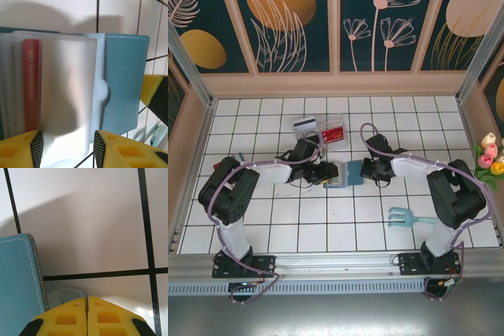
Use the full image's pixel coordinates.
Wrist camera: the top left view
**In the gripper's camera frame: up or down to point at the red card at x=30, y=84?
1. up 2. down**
1.

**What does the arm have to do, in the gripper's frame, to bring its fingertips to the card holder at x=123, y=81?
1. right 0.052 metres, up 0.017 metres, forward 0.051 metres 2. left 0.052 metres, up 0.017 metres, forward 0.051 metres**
1.

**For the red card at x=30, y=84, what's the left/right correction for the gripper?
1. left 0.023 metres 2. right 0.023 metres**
1.

